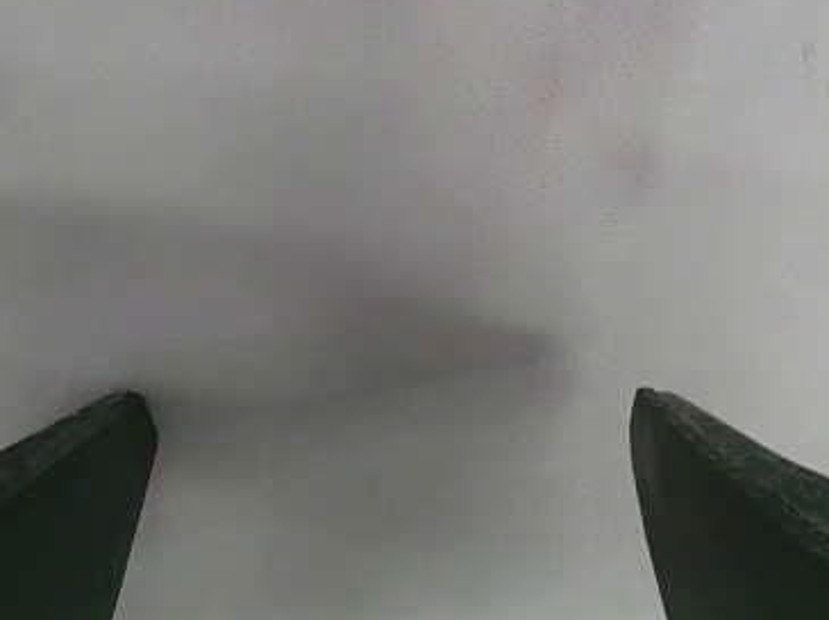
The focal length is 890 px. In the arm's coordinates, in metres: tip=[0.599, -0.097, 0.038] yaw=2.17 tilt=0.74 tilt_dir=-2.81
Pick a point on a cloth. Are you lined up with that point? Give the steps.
Cloth: at (384, 110)
Spot straight below the gripper: (376, 387)
Gap right in the picture: about 0.002 m
Gap up in the picture: about 0.049 m
Picture right, in the arm's axes = (cos(yaw), sin(yaw)) = (cos(2.17), sin(2.17)) = (-0.564, 0.826)
Picture up, in the arm's axes = (-sin(yaw), cos(yaw)) = (-0.826, -0.564)
Move = gap right * picture right + gap up * picture up = 0.002 * (-0.564, 0.826) + 0.049 * (-0.826, -0.564) = (-0.042, -0.026) m
New position = tip + move = (0.599, -0.097) + (-0.042, -0.026) = (0.557, -0.123) m
Distance to move = sqrt((-0.042)^2 + (-0.026)^2) = 0.049 m
Lined up (within 0.02 m)? 0.049 >= 0.02, so no
